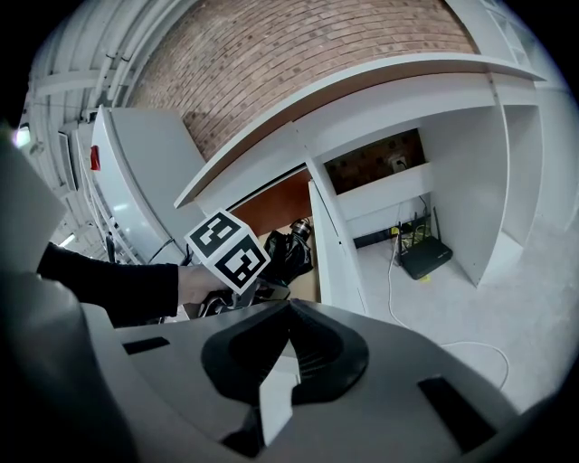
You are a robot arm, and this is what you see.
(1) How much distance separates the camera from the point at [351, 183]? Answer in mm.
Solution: 723 mm
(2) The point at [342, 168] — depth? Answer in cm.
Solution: 69.2 cm
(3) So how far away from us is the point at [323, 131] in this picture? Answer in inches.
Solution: 7.9 in
